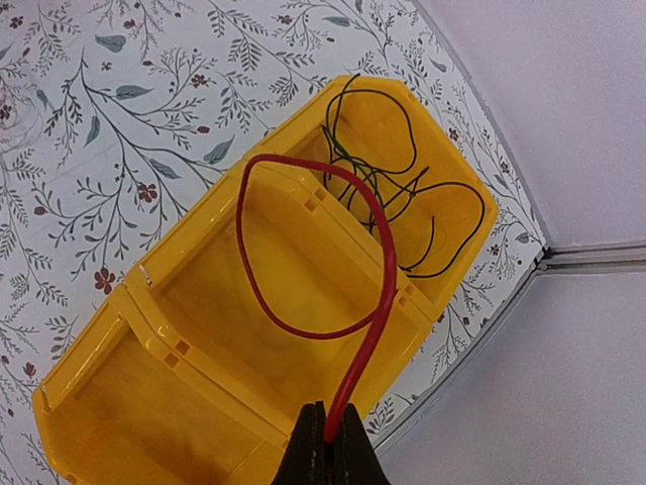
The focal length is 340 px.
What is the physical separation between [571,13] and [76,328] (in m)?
0.550

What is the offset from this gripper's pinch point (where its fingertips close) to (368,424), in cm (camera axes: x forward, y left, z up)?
(20.0, -4.1, -12.3)

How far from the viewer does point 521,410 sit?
28.1cm

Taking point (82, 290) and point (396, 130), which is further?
point (396, 130)

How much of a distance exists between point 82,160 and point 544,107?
1.608 ft

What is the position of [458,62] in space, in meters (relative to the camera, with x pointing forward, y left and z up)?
(0.383, -0.174, 0.230)

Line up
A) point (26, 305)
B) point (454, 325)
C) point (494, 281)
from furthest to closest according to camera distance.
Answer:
point (494, 281) → point (454, 325) → point (26, 305)

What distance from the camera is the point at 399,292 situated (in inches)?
8.77

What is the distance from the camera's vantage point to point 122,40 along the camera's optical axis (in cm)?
23.6

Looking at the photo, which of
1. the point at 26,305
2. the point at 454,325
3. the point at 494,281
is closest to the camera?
the point at 26,305

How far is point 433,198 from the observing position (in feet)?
0.997

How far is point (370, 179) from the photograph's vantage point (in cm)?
30.5

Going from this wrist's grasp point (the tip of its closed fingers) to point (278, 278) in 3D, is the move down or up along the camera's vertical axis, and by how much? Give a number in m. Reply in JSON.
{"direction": "up", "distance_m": 0.022}

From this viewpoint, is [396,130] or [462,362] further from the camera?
[462,362]

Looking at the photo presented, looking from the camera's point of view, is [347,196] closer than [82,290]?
No

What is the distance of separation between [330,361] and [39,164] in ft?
0.966

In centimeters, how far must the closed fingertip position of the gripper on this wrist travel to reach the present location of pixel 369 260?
13.3

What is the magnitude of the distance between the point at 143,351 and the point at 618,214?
53.4 centimetres

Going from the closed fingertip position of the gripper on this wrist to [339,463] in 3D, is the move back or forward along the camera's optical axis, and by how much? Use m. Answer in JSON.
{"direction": "back", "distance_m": 0.029}

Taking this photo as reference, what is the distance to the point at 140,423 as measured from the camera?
0.718ft

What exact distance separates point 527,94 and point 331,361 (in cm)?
38.4

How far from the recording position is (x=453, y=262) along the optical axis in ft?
0.829

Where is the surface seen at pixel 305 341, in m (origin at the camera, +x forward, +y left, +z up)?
(0.274, 0.016, -0.083)

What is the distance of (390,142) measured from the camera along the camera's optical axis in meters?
0.283

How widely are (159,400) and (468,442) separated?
0.963 ft

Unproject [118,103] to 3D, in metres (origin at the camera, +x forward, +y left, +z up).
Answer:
(0.234, 0.170, 0.113)

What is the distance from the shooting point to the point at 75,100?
21.9 centimetres
